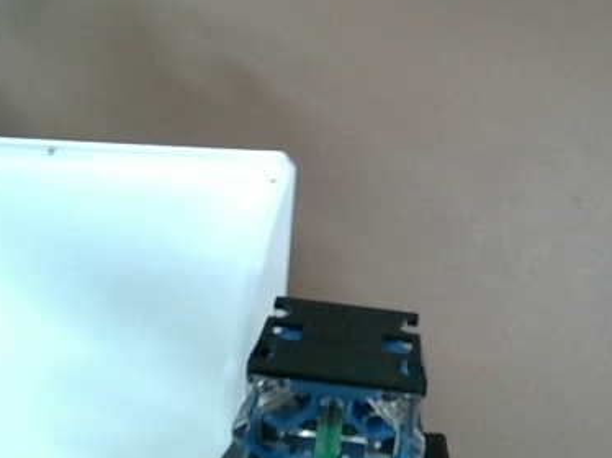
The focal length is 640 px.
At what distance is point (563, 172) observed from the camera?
415 mm

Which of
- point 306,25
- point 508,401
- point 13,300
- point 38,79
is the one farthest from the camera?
point 38,79

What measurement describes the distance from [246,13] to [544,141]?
232 mm

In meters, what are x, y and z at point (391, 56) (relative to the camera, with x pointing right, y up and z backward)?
(0.061, 0.122, -0.445)

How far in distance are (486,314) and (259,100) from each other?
221 mm

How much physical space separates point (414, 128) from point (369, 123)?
0.107 feet

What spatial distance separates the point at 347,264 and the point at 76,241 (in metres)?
0.218

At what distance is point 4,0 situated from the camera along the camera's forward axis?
0.512 m

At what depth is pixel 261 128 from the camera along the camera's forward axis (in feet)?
1.519

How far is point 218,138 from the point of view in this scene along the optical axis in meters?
0.470

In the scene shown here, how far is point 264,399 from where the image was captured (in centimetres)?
12.7

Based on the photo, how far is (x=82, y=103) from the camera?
1.621 ft

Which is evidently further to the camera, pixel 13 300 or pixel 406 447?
pixel 13 300

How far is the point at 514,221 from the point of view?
1.381 feet

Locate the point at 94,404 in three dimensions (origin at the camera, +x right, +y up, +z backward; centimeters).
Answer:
(-8.3, -7.0, -26.0)

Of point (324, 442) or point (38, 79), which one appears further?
point (38, 79)

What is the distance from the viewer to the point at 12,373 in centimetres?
26.9

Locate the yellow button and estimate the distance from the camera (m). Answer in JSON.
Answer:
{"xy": [331, 414], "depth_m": 0.124}
